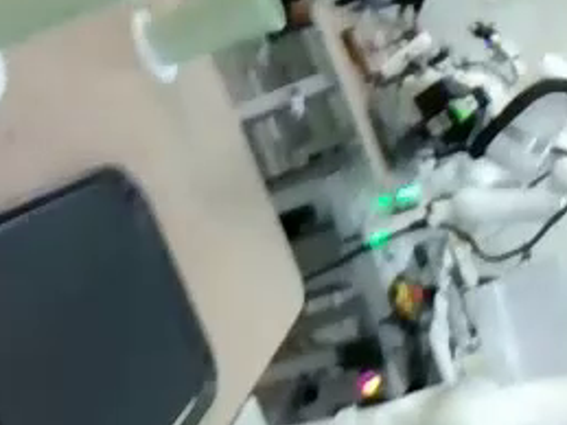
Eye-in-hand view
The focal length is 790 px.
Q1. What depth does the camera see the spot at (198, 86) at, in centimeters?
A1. Approx. 104.1cm

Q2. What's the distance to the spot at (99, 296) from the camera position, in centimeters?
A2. Approx. 64.8cm

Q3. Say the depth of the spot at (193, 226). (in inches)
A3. Approx. 35.1in

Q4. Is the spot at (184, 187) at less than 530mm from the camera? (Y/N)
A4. N

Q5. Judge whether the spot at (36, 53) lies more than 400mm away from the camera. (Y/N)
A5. Y

